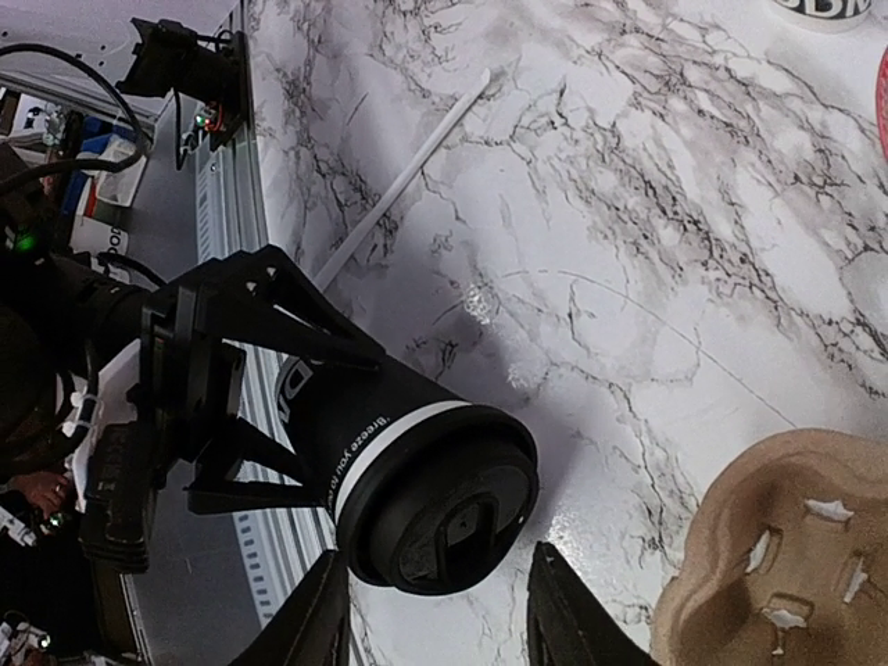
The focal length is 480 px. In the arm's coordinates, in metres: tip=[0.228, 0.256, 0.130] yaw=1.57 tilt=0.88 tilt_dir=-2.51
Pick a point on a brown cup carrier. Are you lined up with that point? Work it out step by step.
Brown cup carrier: pixel (781, 579)
Where the gripper would land if lowered vertically: (600, 497)
Offset right in the picture ≈ 0.080 m
Offset up in the picture ≈ -0.037 m
Picture right, in the arm's axes = (cos(yaw), sin(yaw)) = (cos(1.57), sin(1.57)) = (0.001, 1.000)
Picture up, in the arm's axes = (-sin(yaw), cos(yaw)) = (-1.000, 0.001)
Move = offset right × picture right + offset up × picture up = 0.080 × (0.001, 1.000) + (-0.037) × (-1.000, 0.001) = (0.037, 0.080) m
Goal = tip + move = (0.228, 0.256) + (0.037, 0.080) = (0.265, 0.336) m
Distance to move = √(0.037² + 0.080²) = 0.088 m
Lined up (within 0.02 m)? 0.088 ≥ 0.02, so no
